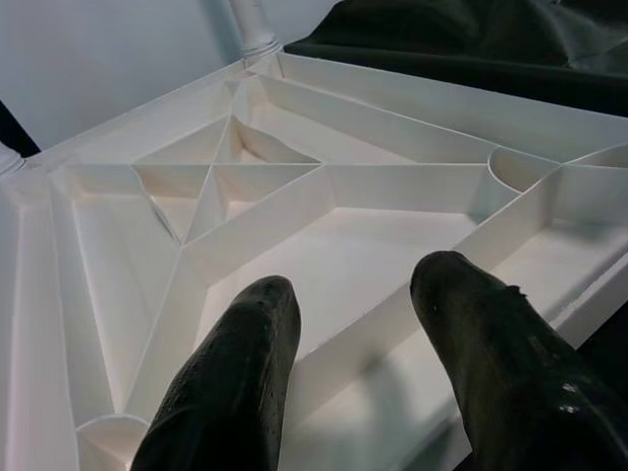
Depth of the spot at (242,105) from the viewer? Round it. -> About 17 inches
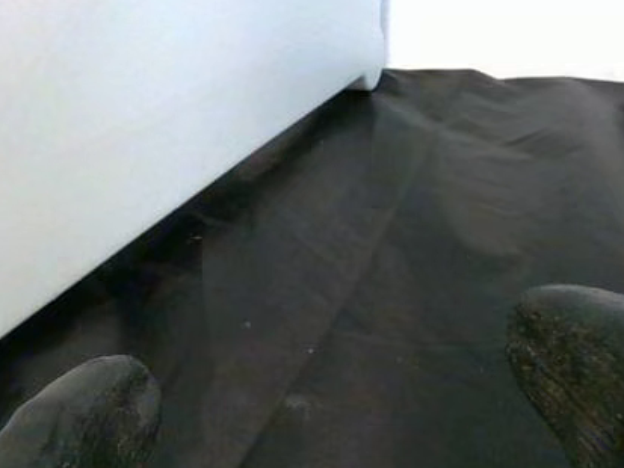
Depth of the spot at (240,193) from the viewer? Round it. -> About 16 inches
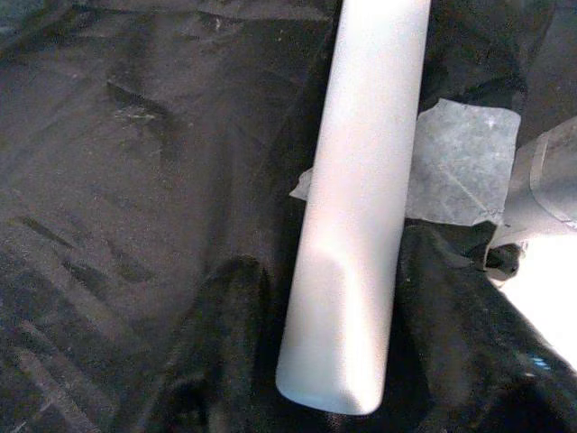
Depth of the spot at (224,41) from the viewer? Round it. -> About 6 inches
